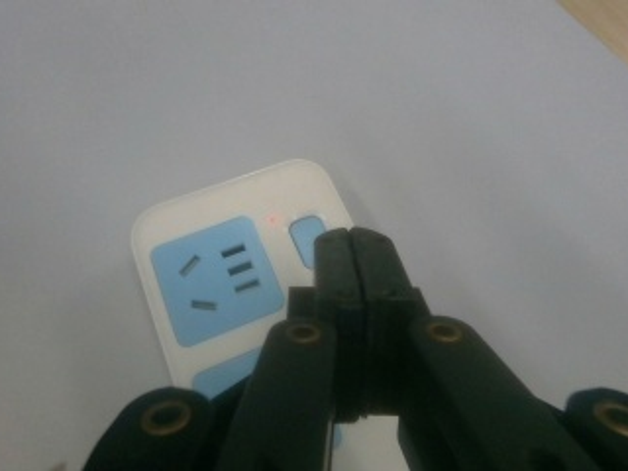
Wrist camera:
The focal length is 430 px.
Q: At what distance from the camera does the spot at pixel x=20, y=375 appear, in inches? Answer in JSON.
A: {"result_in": 5.8}
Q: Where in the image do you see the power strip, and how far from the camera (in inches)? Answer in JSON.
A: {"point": [218, 295], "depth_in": 5.2}
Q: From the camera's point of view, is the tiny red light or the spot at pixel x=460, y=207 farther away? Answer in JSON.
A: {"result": "spot at pixel x=460, y=207"}
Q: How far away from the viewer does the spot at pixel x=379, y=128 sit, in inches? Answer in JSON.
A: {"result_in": 7.8}
